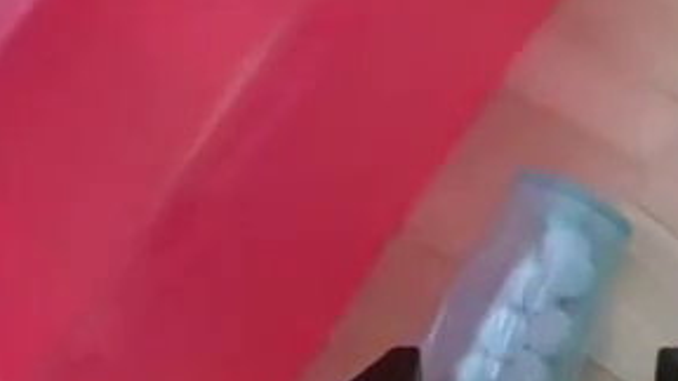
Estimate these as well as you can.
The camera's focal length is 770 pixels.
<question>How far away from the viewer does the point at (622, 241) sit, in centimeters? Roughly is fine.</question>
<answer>12 centimeters</answer>
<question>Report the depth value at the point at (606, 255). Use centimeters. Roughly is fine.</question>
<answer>12 centimeters</answer>
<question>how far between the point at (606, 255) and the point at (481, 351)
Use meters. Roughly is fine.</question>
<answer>0.03 meters</answer>
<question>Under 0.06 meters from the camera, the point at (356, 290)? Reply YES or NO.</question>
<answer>NO</answer>
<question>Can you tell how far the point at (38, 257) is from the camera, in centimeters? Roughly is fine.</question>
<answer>17 centimeters</answer>
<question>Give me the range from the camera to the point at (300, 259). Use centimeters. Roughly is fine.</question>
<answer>13 centimeters</answer>
